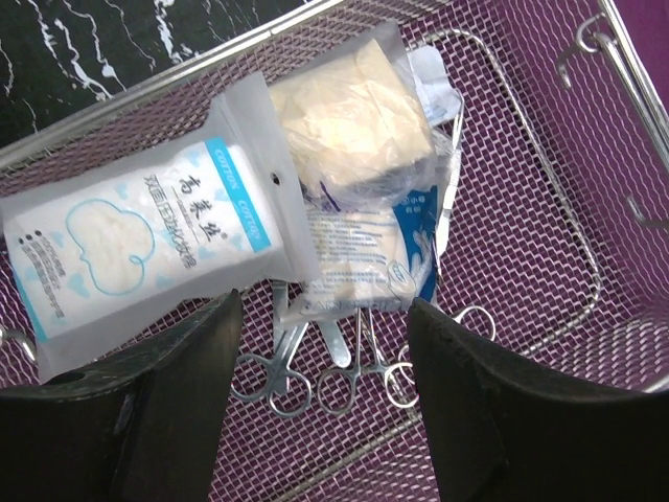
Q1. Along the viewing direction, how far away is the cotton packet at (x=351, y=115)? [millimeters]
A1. 218 millimeters

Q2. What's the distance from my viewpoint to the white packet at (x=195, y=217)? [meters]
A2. 0.202 meters

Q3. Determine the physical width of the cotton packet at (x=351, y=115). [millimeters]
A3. 75 millimeters

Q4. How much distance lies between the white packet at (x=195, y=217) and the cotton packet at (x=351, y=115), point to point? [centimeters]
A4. 9.7 centimeters

